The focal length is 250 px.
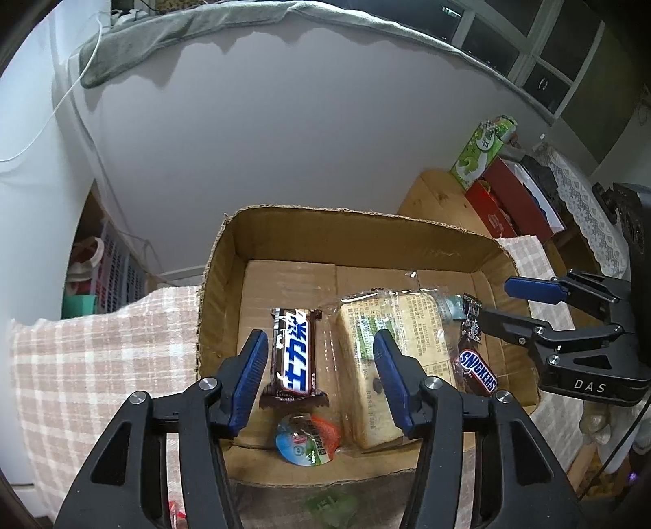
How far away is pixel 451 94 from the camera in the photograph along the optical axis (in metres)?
0.480

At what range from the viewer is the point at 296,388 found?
13.6 cm

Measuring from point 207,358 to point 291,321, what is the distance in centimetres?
6.1

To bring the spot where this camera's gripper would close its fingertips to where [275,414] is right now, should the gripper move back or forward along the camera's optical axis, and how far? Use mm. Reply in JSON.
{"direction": "forward", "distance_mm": 25}

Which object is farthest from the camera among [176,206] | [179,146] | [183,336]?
[176,206]

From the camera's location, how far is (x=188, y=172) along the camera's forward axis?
50.7 cm

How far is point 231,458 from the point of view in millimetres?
114

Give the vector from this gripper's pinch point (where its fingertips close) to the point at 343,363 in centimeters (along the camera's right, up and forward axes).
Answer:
(1.6, -3.1, 3.9)

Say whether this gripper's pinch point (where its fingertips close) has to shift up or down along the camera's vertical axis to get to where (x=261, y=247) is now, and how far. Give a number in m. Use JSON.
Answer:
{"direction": "up", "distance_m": 0.053}

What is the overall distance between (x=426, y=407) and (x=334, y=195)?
29.15 inches

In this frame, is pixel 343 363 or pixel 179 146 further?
pixel 179 146

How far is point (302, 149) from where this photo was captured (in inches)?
22.24

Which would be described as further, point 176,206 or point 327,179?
point 327,179

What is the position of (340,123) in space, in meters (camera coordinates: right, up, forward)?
(0.047, 0.350, 0.523)

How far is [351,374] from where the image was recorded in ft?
0.511

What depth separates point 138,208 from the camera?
1.737 feet

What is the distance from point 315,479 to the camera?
0.098 m

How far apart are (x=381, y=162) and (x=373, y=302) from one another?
24.58 inches

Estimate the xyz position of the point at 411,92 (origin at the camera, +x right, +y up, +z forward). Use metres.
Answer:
(0.220, 0.435, 0.469)

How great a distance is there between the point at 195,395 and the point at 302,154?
0.611 metres

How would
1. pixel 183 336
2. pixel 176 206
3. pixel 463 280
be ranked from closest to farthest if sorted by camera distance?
pixel 183 336
pixel 463 280
pixel 176 206

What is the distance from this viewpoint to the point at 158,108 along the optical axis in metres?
0.338

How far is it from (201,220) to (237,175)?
193mm

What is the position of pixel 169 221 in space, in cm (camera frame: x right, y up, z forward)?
(-43.5, 14.2, 61.5)

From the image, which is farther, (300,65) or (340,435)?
(300,65)

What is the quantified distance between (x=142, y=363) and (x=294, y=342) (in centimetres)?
12.9

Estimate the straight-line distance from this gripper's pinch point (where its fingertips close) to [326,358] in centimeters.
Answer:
6.1
